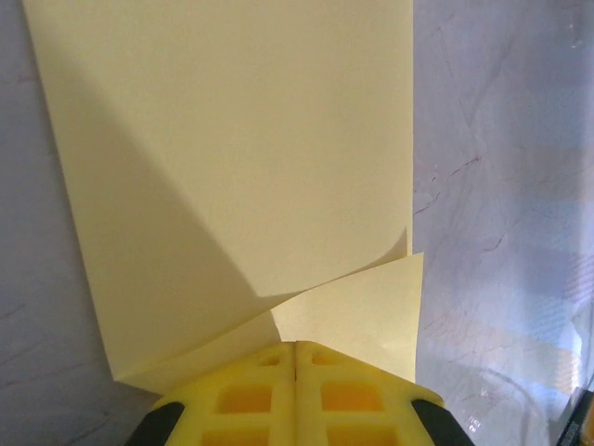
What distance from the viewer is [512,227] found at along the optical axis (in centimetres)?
19.6

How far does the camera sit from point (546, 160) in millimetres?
220

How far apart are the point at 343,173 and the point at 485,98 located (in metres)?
0.096

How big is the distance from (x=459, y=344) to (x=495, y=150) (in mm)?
91

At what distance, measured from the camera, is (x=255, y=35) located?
7.7 centimetres

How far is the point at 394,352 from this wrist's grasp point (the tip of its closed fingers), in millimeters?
52

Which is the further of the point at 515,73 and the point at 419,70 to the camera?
the point at 515,73

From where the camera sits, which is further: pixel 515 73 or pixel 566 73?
pixel 566 73

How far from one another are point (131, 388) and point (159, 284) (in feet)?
0.067

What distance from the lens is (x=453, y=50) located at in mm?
132

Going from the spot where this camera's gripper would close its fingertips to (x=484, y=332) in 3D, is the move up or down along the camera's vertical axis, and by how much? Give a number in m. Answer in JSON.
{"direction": "down", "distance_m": 0.020}

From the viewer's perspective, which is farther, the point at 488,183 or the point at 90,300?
the point at 488,183

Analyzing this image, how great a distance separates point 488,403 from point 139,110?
232 millimetres

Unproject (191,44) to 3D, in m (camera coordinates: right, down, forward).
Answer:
(-0.019, -0.034, 0.068)

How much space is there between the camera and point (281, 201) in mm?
87

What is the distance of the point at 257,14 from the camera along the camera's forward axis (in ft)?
0.252

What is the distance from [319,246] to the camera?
0.321ft

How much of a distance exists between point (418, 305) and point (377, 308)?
0.090 feet

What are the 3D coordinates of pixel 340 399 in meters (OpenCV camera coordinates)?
(0.010, 0.035, 0.073)

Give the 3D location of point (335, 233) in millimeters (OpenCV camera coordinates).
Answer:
(12, 3, 101)

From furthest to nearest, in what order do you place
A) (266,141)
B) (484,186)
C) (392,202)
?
(484,186)
(392,202)
(266,141)

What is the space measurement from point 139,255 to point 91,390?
0.083 feet

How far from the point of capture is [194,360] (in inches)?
3.02

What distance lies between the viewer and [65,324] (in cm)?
6.0

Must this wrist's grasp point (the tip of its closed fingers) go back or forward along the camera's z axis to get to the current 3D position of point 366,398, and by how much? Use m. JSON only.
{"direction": "back", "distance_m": 0.021}

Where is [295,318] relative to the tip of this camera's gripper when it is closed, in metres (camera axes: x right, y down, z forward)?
(0.000, -0.011, 0.002)

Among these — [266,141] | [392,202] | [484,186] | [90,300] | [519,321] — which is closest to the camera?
[90,300]
